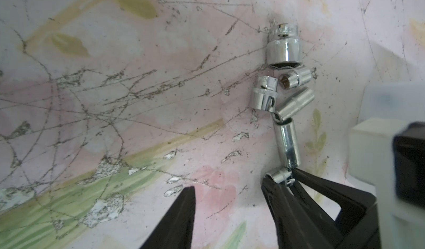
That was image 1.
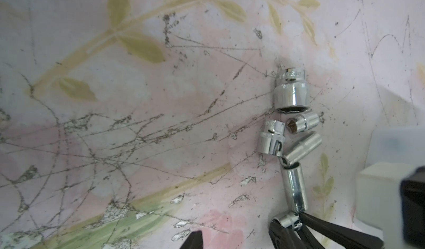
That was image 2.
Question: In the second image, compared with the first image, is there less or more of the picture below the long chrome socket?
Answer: less

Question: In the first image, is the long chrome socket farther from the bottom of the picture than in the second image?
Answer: yes

